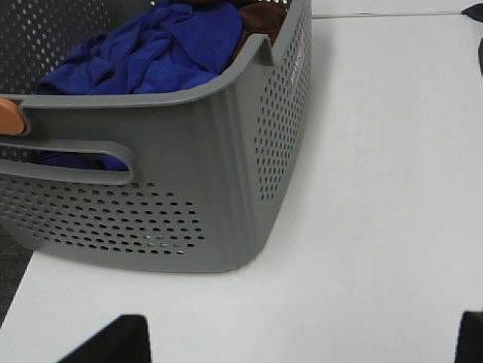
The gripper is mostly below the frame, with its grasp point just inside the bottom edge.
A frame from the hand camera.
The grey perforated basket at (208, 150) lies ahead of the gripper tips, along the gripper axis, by 21cm.
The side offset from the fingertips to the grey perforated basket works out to 5cm to the left.
